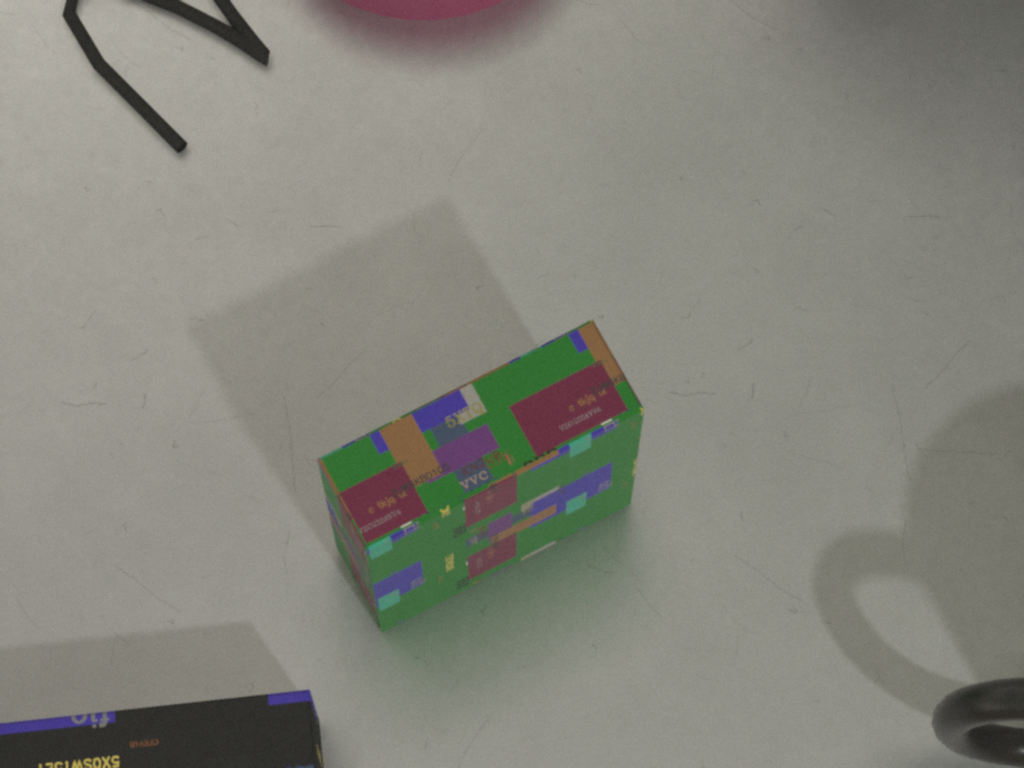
I want to know how far the box at 484,475 is from the spot at pixel 360,581. I need it in cm. No need to be exact. Reply in plain English.
Answer:
Straight-line distance, the box at 484,475 to the spot at pixel 360,581: 7 centimeters.
Could you estimate how far the spot at pixel 360,581 is from the camera (cm)? No need to be exact. Answer in a sentence.
Answer:
The estimated depth of the spot at pixel 360,581 from the camera is 78 centimeters.
Tell me if the spot at pixel 148,123 is farther away than the box at 484,475.
Answer:
Yes.
